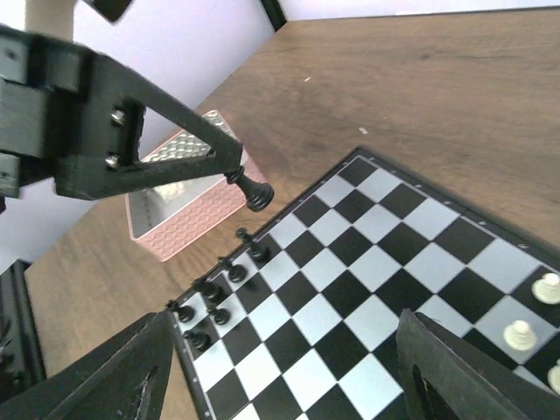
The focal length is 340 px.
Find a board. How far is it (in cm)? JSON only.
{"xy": [374, 242], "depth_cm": 29.5}
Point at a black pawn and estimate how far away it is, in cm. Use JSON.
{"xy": [236, 271], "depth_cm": 33.3}
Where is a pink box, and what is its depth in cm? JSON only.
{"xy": [166, 229], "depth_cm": 40.3}
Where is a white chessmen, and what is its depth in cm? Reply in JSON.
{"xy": [547, 286], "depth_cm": 21.1}
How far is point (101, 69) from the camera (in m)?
0.15
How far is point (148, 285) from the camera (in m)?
0.42
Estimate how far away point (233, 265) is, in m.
0.33
